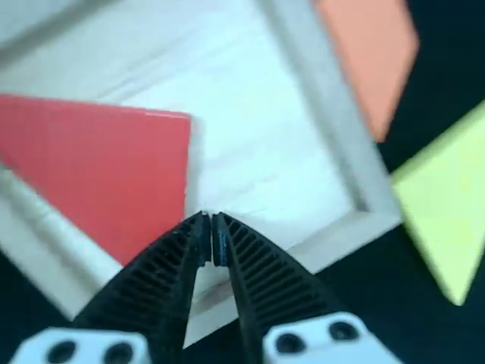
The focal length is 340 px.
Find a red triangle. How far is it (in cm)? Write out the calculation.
Location: (108, 164)
Opposite edges: (84, 231), (96, 104)
Span in the image = √((96 − 84)² + (231 − 104)²) = 128 px
True span ≈ 4.5 cm
Distance = focal length × true span / span in the image = 340 × 4.5 / 128 = 12.0 cm
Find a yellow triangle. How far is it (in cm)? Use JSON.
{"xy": [438, 185], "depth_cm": 14.5}
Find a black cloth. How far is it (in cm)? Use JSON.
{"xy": [384, 283], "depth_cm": 15.7}
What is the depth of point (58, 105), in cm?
11.0
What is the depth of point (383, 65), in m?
0.13
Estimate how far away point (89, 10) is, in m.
0.10
